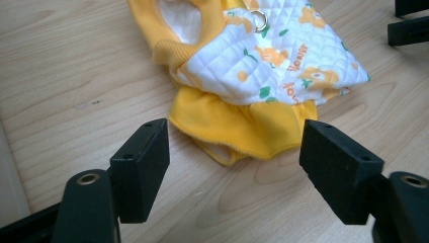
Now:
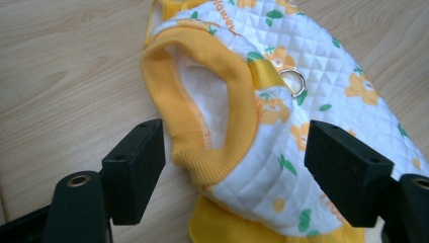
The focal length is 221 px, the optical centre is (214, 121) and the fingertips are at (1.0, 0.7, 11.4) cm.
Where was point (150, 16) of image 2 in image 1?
out of view
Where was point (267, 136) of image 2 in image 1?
[232, 30]
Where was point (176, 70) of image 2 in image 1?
[157, 5]
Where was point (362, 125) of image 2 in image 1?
[313, 41]
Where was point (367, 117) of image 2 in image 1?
[317, 36]
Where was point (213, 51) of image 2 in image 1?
out of view
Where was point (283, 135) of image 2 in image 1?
[247, 39]
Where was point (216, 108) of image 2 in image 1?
[191, 33]
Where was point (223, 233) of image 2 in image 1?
[198, 110]
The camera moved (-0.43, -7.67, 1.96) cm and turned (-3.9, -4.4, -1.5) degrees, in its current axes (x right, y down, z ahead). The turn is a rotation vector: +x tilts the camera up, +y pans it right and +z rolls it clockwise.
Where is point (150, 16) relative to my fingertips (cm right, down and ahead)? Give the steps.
Match in image 1: out of view, so can't triangulate
Estimated depth ≈ 20.7 cm
Right of the camera = (x − centre x) × depth / focal length = (150 − 214) × 20.7 / 221 = -6.0 cm
Down from the camera = (y − centre y) × depth / focal length = (16 − 121) × 20.7 / 221 = -9.8 cm
Offset = (right, down, depth) − fingertips = (-6.0, -9.8, 20.7) − (1.0, 0.7, 11.4) = (-7.0, -10.5, 9.3) cm
Between the fingers? no
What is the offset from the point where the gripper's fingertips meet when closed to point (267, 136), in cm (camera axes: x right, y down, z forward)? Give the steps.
Match in image 1: (232, 30)
Lens distortion: small
Without the rotation = (232, 30) rotated by (3.9, 4.4, 1.5) degrees = (253, 12)
Disparity in y = 12 − 136 = -124 px
Pixels from centre = 12 − 121 = -109 px
Depth = (focal length × move down − pixels from centre × move ahead) / disparity = (221 × (-7.67) − (-109) × 1.96) / (-124) = (-1695.07 − (-213.64)) / (-124) = -1481.43 / (-124) = 11.9 cm
Right of the camera = (x − centre x) × depth / focal length = (267 − 214) × 11.9 / 221 = 2.9 cm
Down from the camera = (y − centre y) × depth / focal length = (136 − 121) × 11.9 / 221 = 0.8 cm
Offset = (right, down, depth) − fingertips = (2.9, 0.8, 11.9) − (1.0, 0.7, 11.4) = (1.9, 0.1, 0.5) cm
Between the fingers? maybe
